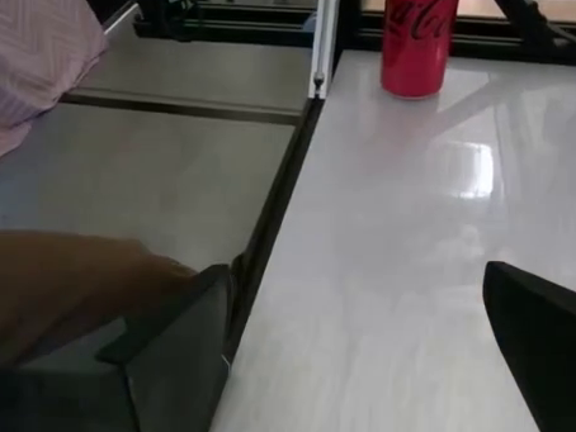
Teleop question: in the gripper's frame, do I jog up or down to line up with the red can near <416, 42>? up
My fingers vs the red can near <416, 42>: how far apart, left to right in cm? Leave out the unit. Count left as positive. -7.7
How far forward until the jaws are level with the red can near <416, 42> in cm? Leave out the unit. 31.6
